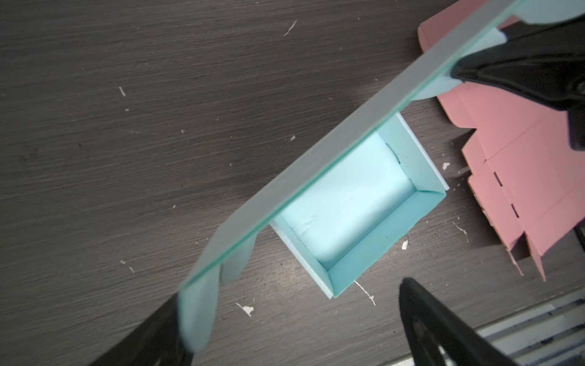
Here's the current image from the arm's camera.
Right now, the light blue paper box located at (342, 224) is 14.8 cm from the gripper tips.
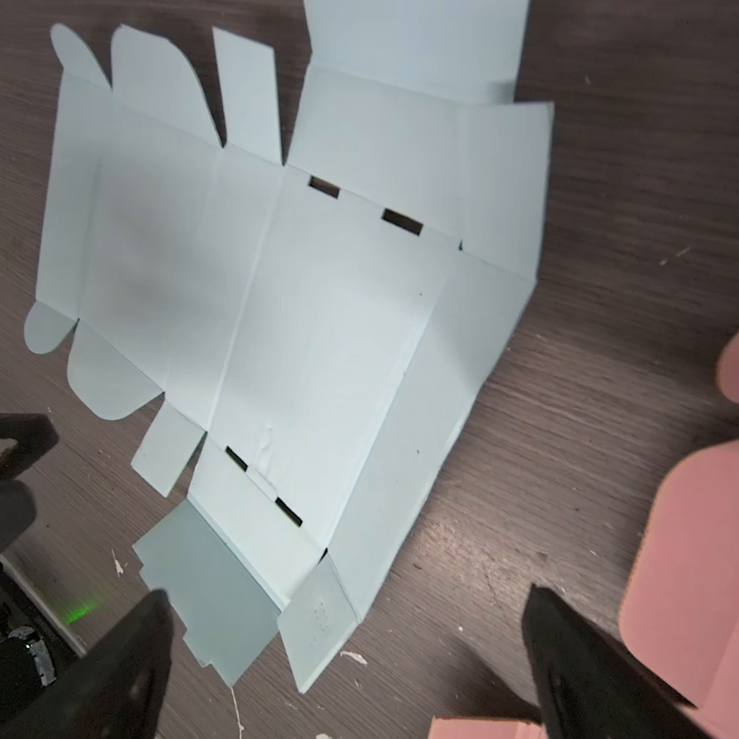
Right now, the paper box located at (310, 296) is 14.1 cm from the gripper tips.
